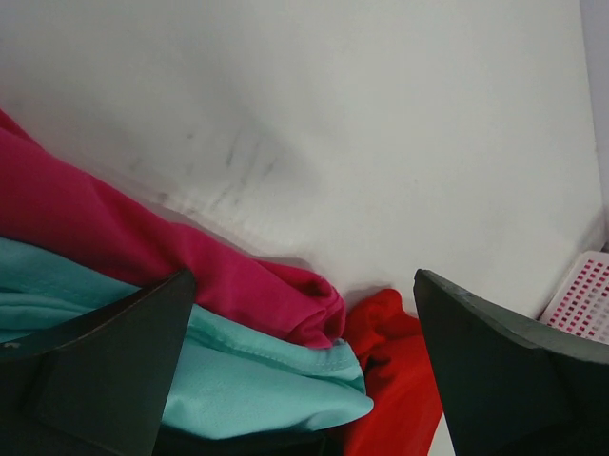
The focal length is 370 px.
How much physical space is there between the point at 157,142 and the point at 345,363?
5.61 inches

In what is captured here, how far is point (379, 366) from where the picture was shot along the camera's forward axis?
24.4cm

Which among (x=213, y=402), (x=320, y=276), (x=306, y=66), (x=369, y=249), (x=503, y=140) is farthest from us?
(x=503, y=140)

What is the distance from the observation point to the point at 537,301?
569 mm

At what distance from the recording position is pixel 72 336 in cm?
8.0

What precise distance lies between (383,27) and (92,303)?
0.546 feet

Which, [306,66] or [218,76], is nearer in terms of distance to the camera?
[218,76]

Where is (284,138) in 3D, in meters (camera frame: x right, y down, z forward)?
(-0.010, -0.042, 0.166)

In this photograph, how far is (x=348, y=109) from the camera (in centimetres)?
18.1

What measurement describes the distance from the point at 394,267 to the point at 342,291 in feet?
0.164

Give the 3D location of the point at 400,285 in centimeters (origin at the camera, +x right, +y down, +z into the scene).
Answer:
(7.1, 3.9, 28.5)

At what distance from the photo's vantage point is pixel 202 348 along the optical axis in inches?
5.44

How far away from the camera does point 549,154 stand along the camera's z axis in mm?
358

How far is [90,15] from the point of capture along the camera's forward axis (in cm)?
10.8

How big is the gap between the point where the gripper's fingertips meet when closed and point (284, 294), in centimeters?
3.5

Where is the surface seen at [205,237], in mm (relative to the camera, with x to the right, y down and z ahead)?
(-40, 2, 145)

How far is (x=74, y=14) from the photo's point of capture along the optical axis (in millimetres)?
105

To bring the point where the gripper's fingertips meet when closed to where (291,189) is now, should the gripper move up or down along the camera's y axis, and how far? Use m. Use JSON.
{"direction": "up", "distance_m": 0.039}

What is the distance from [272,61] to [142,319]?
0.351 ft

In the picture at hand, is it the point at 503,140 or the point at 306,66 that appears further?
the point at 503,140

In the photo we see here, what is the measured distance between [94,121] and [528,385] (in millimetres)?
138

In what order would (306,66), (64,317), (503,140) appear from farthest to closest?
(503,140) → (306,66) → (64,317)

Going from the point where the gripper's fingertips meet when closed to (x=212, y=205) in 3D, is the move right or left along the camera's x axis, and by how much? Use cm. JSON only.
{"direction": "left", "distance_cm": 3.8}

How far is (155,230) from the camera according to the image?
0.417 feet

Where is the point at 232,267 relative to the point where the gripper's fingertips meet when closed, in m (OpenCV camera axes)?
(-0.029, -0.003, 0.004)

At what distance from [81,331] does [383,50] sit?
16.9 centimetres

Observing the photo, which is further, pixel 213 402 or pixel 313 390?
pixel 313 390
